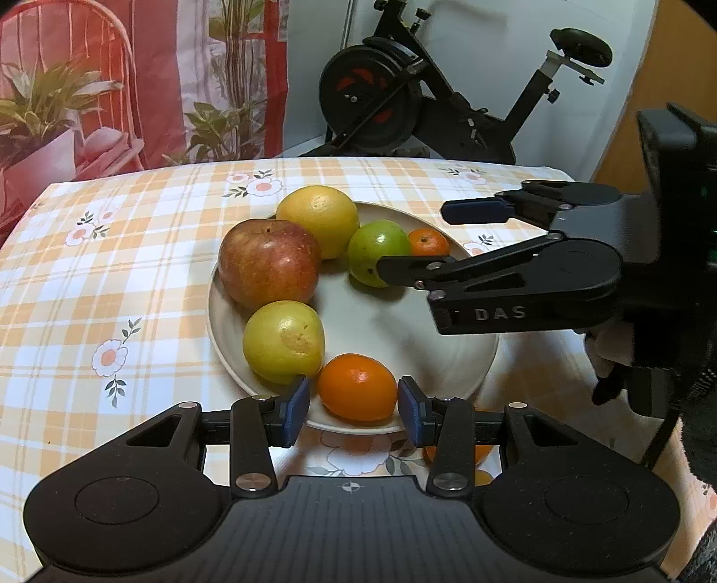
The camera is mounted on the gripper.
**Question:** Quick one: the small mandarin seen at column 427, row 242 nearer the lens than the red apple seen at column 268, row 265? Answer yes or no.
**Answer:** no

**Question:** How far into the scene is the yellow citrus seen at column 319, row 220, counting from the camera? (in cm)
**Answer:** Close to 22.7 cm.

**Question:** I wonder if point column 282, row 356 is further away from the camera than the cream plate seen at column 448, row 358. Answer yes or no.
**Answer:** no

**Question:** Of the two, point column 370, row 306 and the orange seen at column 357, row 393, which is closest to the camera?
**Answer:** The orange seen at column 357, row 393 is closest.

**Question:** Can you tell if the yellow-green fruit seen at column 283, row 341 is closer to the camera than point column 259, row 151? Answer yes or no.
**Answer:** yes

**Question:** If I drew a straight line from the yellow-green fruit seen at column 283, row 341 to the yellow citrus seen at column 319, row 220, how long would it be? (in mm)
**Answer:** Best guess: 98 mm.

